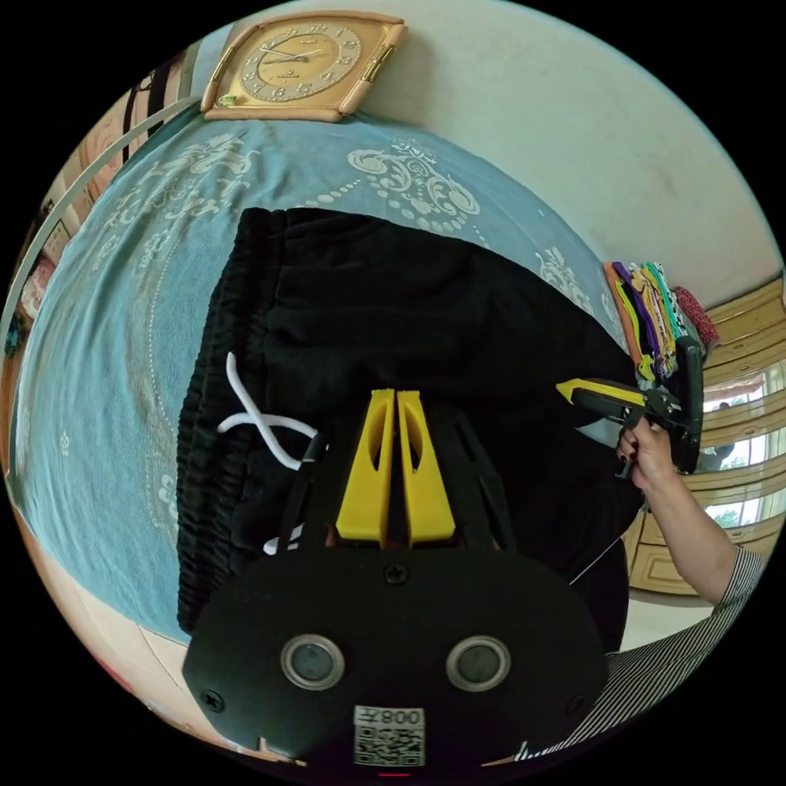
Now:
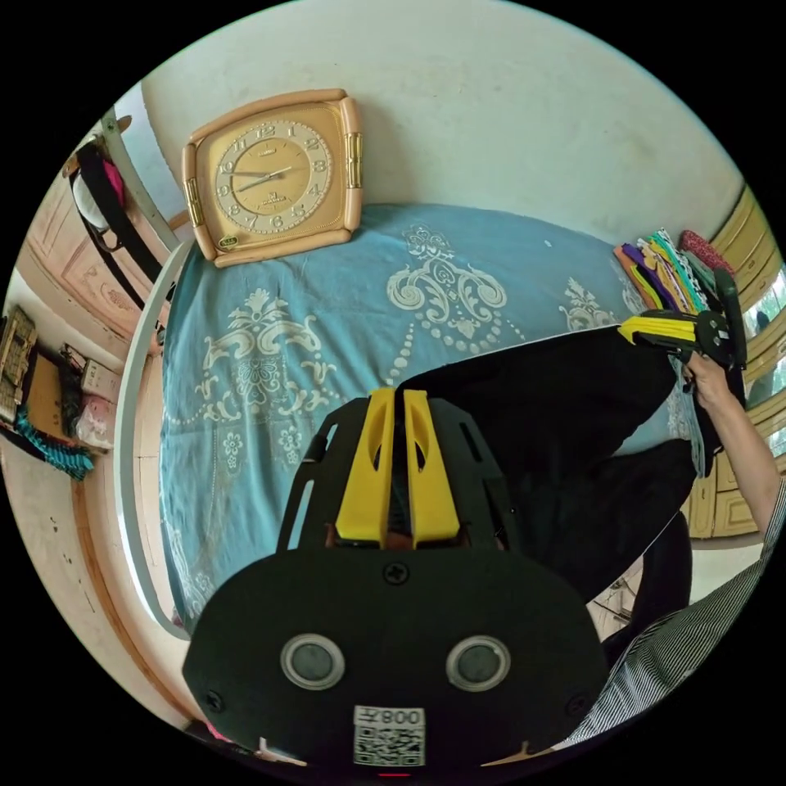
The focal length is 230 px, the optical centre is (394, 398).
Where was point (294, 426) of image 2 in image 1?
[169, 228]
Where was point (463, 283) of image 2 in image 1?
[435, 181]
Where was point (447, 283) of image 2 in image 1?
[418, 173]
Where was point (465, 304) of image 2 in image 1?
[429, 192]
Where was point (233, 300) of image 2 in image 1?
[199, 139]
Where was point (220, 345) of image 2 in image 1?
[161, 167]
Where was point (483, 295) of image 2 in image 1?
[454, 197]
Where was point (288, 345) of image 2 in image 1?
[218, 166]
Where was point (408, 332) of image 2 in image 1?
[350, 183]
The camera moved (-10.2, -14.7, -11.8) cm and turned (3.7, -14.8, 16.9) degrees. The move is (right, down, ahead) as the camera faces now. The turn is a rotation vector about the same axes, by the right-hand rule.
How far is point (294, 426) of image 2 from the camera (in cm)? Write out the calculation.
Match in image 1: (169, 228)
Lens distortion: too large to triangulate
Depth ≈ 32.9 cm
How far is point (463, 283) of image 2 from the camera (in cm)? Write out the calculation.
Match in image 1: (435, 181)
Lens distortion: too large to triangulate
Depth ≈ 42.1 cm
